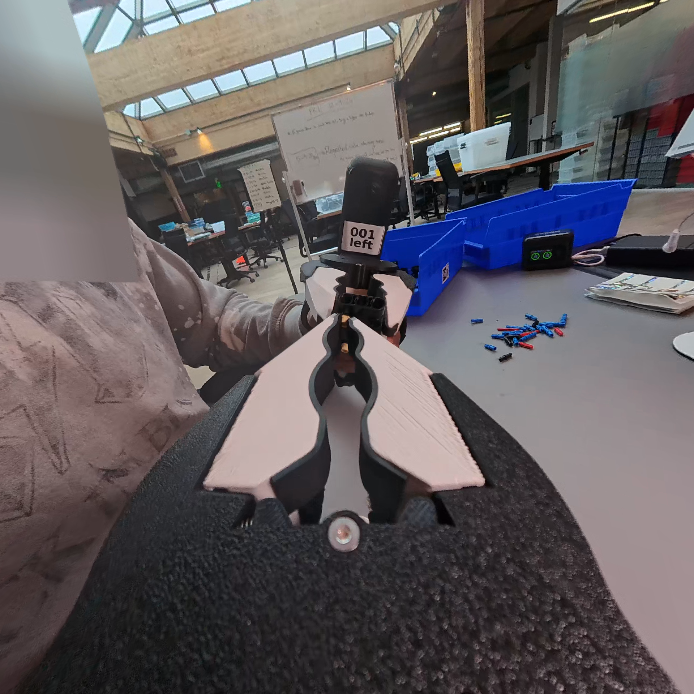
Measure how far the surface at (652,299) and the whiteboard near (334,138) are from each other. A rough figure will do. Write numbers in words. two thousand four hundred seventeen millimetres
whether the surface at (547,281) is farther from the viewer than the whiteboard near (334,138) no
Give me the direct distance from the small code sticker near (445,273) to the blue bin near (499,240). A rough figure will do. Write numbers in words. one hundred twenty-five millimetres
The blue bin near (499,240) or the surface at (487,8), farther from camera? the surface at (487,8)
